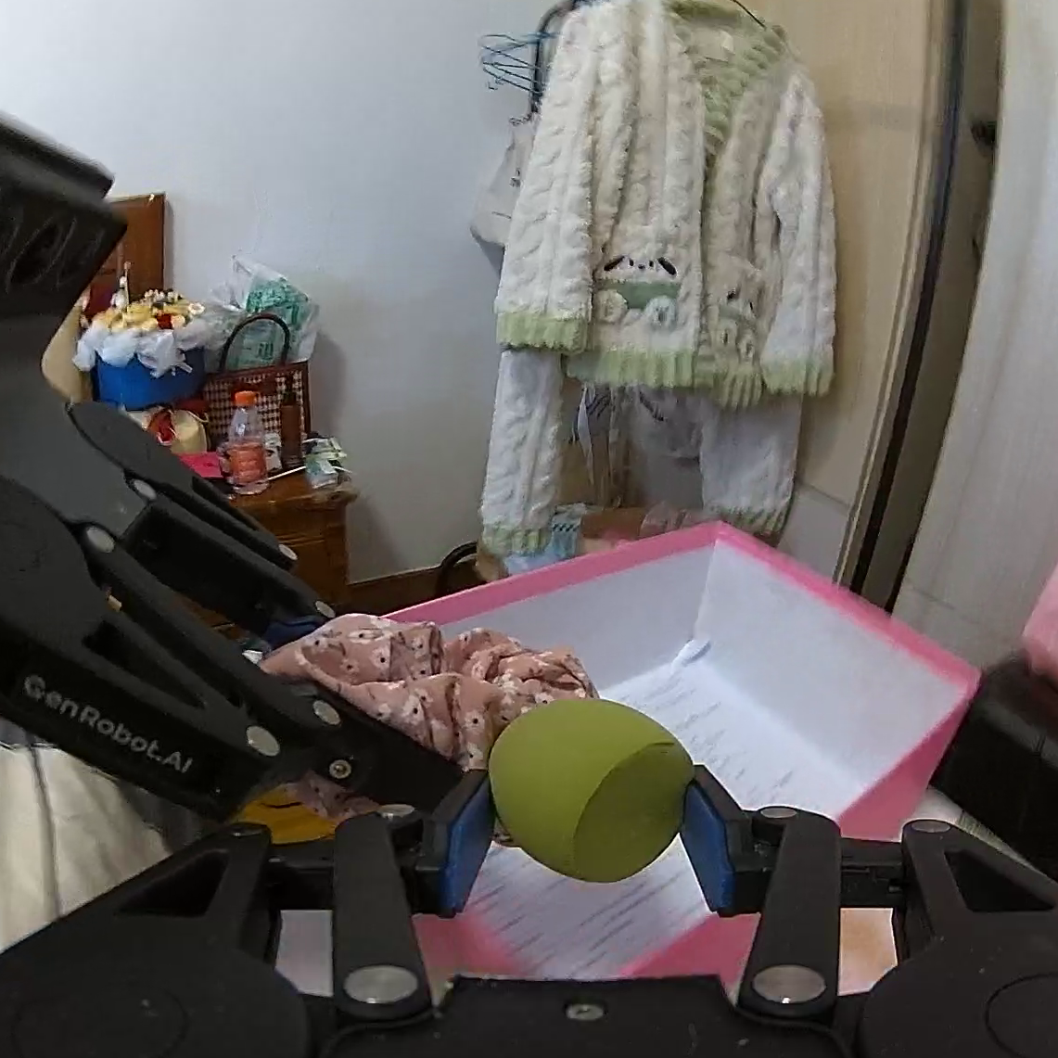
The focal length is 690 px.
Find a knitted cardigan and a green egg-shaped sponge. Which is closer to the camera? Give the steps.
Knitted cardigan: pixel (672, 229), depth ≈ 84.0 cm
Green egg-shaped sponge: pixel (590, 782), depth ≈ 12.1 cm
Compare the depths: 12.1 < 84.0
Answer: green egg-shaped sponge
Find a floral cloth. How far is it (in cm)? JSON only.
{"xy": [451, 694], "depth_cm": 17.1}
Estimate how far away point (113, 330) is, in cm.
86.4
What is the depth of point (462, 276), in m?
1.352
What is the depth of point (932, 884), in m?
0.074
